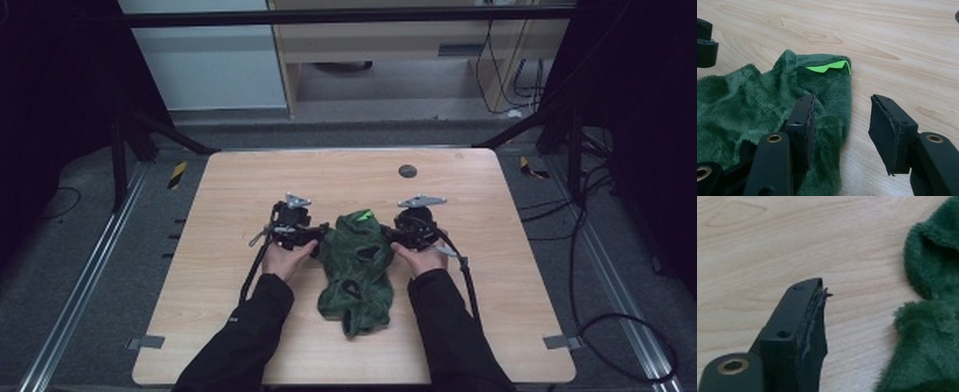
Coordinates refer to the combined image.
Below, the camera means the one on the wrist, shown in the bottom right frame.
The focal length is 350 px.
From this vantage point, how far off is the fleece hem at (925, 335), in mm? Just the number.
133
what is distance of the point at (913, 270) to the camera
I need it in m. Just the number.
0.165
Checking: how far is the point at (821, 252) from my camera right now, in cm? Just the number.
17.7
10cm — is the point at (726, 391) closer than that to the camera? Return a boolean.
True
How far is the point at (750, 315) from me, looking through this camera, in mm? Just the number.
160
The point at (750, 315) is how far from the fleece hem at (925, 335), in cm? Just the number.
7.7
